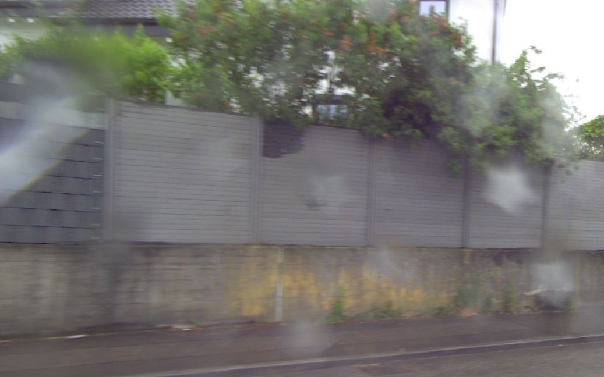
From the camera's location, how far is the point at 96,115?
25.4 ft

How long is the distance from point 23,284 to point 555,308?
28.6ft

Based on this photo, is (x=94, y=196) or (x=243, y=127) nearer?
(x=94, y=196)

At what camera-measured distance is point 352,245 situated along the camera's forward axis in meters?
8.89

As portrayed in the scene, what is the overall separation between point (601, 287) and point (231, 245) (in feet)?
25.1

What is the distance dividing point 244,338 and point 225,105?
331 centimetres

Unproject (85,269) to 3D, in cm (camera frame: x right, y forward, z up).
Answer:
(-262, 743, -97)

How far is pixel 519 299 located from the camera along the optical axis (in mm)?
10050

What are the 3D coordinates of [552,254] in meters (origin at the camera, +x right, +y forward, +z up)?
(4.81, 10.43, -1.20)

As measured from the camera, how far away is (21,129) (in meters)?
7.40

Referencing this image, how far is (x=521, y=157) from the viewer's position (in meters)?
9.10

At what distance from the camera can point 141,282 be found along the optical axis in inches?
305

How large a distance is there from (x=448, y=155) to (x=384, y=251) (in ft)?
6.38

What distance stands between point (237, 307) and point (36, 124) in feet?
10.8

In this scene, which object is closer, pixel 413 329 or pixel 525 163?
pixel 413 329

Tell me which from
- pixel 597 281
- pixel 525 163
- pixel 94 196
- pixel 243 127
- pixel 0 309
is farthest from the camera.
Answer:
pixel 597 281

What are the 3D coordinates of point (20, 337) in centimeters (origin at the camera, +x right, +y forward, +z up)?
(-326, 715, -169)

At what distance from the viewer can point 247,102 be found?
27.8 feet

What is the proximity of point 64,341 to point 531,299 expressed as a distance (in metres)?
7.67

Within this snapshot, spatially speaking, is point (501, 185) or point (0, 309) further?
point (501, 185)

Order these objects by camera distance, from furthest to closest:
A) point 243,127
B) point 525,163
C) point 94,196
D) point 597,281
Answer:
point 597,281, point 525,163, point 243,127, point 94,196

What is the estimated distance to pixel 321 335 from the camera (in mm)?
7967

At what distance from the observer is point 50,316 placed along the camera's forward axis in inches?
286
